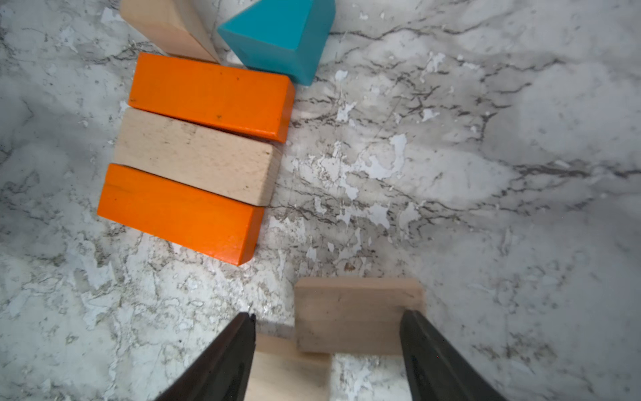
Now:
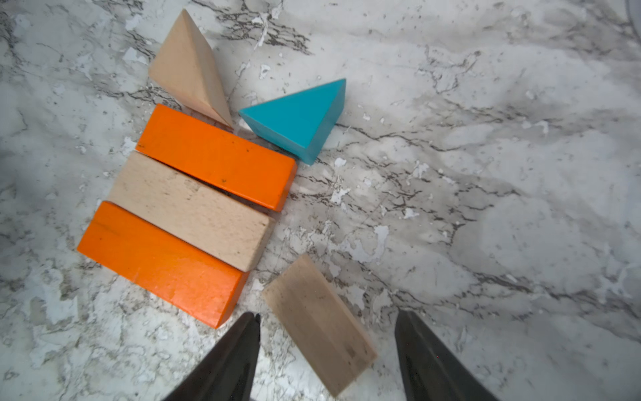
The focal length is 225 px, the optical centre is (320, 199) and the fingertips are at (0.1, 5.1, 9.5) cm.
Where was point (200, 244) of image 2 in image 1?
[208, 186]
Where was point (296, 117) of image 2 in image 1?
[278, 19]
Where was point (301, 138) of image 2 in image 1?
[288, 41]
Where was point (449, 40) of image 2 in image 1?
out of view
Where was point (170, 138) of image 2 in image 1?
[158, 85]
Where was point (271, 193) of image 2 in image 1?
[270, 118]
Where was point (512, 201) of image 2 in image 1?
[555, 72]
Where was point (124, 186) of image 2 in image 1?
[125, 144]
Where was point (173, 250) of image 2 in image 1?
[184, 197]
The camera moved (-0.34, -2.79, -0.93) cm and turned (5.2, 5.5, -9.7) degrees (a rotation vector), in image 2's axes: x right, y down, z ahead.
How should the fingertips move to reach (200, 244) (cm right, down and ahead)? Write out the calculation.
In image 1: (208, 186)
Lens distortion: small
With the camera's turn undone = (208, 186) rotated by (-5.2, -5.5, 9.7) degrees = (183, 185)
Disparity in y = 185 - 244 = -59 px
Pixels from centre = 185 - 199 = -14 px
Depth = (focal length * move down - pixels from centre * move ahead) / disparity = (225 * (-2.79) - (-14) * (-0.93)) / (-59) = (-627.75 - 13.02) / (-59) = -640.77 / (-59) = 10.9 cm
Right of the camera ≈ -5.8 cm
Down from the camera ≈ 2.0 cm
Offset = (right, down, depth) - fingertips = (-5.8, 2.0, 10.9) - (0.1, 5.1, 9.5) = (-5.9, -3.1, 1.4) cm
Is that point where the fingertips would close? no
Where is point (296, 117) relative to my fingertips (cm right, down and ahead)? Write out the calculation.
In image 1: (278, 19)
Lens distortion: small
With the camera's turn undone = (278, 19) rotated by (-5.2, -5.5, 9.7) degrees = (287, 42)
Disparity in y = 42 - 117 = -75 px
Pixels from centre = 42 - 199 = -157 px
Depth = (focal length * move down - pixels from centre * move ahead) / disparity = (225 * (-2.79) - (-157) * (-0.93)) / (-75) = (-627.75 - 146.01) / (-75) = -773.76 / (-75) = 10.3 cm
Right of the camera ≈ -1.1 cm
Down from the camera ≈ -3.5 cm
Offset = (right, down, depth) - fingertips = (-1.1, -3.5, 10.3) - (0.1, 5.1, 9.5) = (-1.2, -8.6, 0.8) cm
Is that point where the fingertips would close? no
